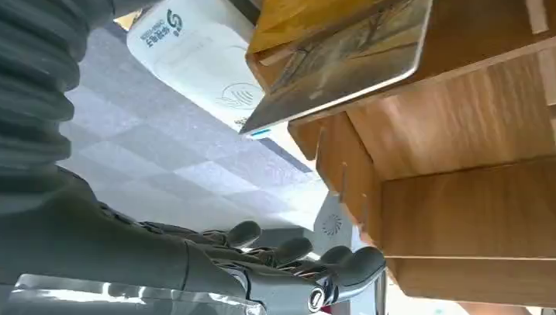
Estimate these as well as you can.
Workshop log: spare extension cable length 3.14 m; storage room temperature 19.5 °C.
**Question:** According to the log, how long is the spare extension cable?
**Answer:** 3.14 m

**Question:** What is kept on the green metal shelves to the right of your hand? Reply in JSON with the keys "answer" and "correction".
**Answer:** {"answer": null, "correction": "The shelves on the right are brown and look wooden, not green metal, and the compartments in view look empty."}

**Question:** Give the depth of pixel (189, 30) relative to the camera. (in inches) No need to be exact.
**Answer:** 8 in.

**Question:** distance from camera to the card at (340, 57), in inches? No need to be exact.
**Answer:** 4 in.

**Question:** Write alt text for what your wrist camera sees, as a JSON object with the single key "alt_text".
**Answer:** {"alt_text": "A dark robotic hand reaches out beside brown wooden shelving, with a thin flat panel jutting out above it and a pale checkered floor in the background."}

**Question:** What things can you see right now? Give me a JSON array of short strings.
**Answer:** ["dark robotic hand with several fingers", "ribbed dark sleeve or tube", "brown wooden shelving", "thin flat panel with a printed surface", "white object with dark green printing", "checkered floor"]

